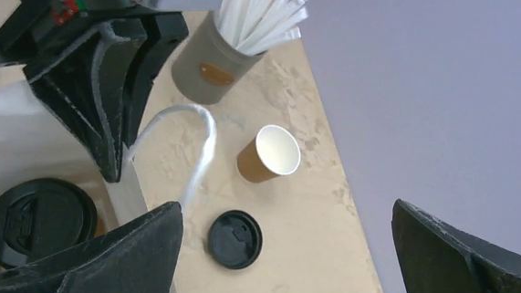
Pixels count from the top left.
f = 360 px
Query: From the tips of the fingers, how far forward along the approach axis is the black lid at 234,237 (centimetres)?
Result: About 19.9 cm along the axis.
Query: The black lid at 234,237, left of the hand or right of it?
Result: Should be left.
